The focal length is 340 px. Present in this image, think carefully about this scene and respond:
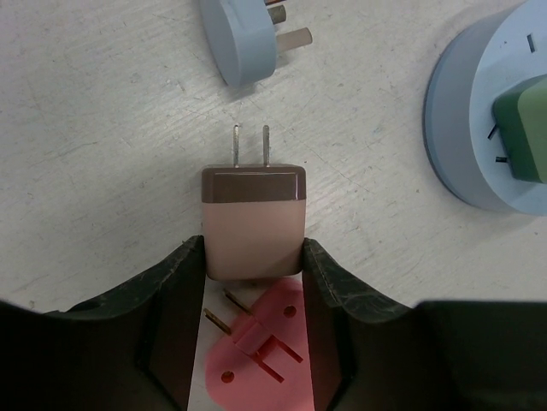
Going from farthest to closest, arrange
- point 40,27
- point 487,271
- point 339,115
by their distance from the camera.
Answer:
point 487,271
point 339,115
point 40,27

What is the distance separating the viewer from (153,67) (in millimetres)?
137

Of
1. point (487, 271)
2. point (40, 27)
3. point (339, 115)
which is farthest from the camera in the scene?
point (487, 271)

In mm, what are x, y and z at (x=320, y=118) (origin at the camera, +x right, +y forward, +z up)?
(25, 157, 42)

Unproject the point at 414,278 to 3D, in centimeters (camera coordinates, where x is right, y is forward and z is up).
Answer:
(8.0, 18.2, -3.8)

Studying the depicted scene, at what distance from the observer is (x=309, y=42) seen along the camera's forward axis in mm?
133

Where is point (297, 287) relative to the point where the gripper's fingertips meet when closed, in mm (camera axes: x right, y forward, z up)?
(19, 4, -19)

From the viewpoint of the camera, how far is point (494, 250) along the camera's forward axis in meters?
0.191

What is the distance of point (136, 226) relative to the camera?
14.5cm

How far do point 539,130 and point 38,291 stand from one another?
212mm

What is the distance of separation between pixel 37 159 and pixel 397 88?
0.163 meters

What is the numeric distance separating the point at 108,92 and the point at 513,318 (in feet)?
0.483

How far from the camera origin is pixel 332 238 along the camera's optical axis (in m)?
0.167

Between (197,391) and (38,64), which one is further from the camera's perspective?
(197,391)

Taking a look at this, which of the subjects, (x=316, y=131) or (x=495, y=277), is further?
(x=495, y=277)

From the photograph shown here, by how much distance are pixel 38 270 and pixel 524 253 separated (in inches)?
10.01

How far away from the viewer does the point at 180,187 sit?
0.482 ft

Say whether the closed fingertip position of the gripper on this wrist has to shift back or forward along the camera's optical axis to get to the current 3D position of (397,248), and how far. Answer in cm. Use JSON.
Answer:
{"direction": "forward", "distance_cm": 2.7}

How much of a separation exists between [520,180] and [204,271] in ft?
0.479

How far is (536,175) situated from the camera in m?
0.140

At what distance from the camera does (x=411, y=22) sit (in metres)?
0.160

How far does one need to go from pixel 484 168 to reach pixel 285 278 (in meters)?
0.102

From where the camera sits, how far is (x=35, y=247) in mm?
137

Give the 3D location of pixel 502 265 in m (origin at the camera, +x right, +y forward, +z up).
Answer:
(0.137, 0.194, -0.033)

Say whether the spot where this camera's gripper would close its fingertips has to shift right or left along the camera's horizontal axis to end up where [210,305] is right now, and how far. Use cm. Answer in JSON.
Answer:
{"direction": "left", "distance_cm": 2.1}

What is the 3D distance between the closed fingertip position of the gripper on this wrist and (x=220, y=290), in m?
0.028

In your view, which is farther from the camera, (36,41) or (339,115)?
(339,115)
